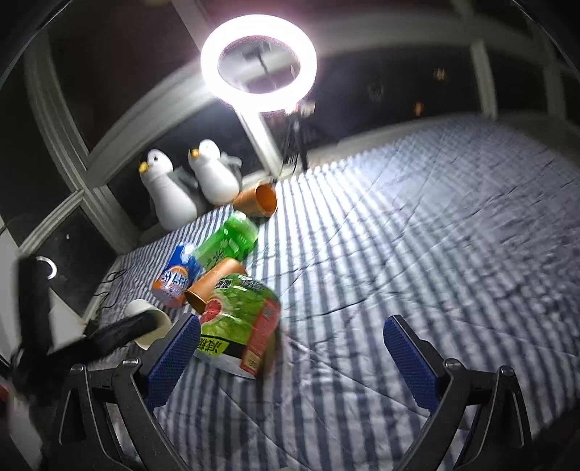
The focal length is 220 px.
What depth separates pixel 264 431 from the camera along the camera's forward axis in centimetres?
17.7

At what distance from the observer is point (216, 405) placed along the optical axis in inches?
8.40

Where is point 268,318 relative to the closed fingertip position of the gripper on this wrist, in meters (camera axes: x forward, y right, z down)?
(0.103, -0.026, 0.036)

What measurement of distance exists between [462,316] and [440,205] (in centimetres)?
20.2

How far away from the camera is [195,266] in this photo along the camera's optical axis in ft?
1.387

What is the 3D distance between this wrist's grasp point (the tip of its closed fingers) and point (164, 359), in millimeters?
78

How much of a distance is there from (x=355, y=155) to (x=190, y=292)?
55.4cm

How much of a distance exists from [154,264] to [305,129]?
24.42 inches

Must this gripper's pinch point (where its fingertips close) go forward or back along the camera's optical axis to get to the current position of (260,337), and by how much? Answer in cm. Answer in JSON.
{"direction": "forward", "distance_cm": 9.1}

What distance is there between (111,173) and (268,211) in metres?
0.701

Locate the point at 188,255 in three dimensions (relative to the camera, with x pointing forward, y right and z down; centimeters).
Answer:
(41.1, -20.4, 0.8)

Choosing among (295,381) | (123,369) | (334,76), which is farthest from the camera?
(334,76)

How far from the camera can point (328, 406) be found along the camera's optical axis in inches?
7.02

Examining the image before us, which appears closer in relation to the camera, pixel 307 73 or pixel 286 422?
pixel 286 422

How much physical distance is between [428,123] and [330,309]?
0.727 meters

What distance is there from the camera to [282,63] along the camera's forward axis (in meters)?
0.428

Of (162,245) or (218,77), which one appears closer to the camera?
(218,77)

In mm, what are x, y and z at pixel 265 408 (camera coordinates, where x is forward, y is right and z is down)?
(197, -27, 169)

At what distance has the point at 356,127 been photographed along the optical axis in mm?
628

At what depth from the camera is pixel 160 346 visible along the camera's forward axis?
0.257 feet

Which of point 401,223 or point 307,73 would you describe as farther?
point 307,73

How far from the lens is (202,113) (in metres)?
0.571

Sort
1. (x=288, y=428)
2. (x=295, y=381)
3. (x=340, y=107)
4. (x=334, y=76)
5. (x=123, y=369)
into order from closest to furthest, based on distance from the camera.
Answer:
(x=123, y=369) → (x=288, y=428) → (x=295, y=381) → (x=334, y=76) → (x=340, y=107)

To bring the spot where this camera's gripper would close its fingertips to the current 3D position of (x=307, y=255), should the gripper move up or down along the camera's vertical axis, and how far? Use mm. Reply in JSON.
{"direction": "up", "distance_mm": 29}

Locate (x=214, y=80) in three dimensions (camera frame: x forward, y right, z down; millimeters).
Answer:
(398, -185, -410)

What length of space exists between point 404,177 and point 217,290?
401 millimetres

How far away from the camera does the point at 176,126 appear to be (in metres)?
0.588
